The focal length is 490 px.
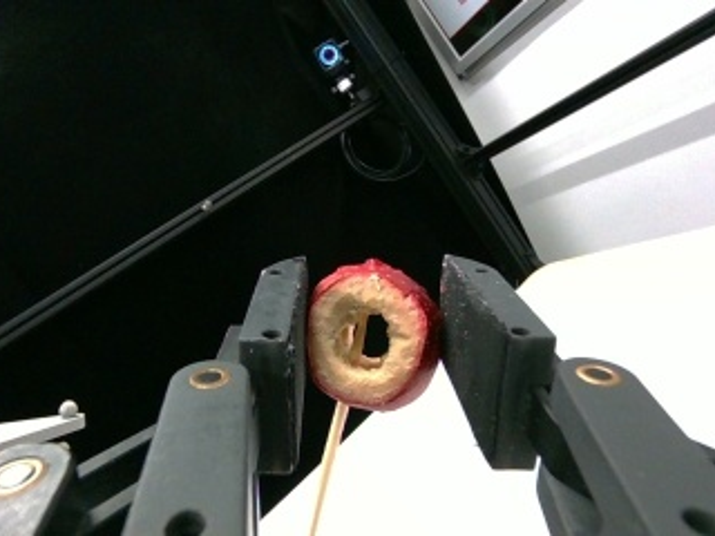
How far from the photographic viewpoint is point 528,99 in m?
1.502

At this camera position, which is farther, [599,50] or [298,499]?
[599,50]

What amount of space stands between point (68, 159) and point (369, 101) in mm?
794

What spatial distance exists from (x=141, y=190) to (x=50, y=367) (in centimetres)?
44.7

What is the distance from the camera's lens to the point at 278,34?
1327 mm

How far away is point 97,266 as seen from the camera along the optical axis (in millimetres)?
1070

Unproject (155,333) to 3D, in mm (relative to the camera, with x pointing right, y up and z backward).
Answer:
(-480, -156, -1127)

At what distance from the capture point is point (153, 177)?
1.156 metres

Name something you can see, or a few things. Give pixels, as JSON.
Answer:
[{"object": "cored fruit ring", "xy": [374, 333]}]

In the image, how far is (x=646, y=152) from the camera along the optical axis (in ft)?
4.581

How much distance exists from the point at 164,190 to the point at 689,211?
140.9 centimetres

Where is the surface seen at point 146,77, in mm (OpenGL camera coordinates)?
(-521, 472, -1167)

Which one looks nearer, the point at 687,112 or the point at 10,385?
the point at 10,385

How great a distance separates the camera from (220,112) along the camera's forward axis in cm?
123.8

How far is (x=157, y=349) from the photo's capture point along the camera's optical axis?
3.697 ft

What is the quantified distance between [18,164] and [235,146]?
1.615 feet

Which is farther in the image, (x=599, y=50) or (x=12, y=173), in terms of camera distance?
(x=599, y=50)

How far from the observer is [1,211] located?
1.017 metres
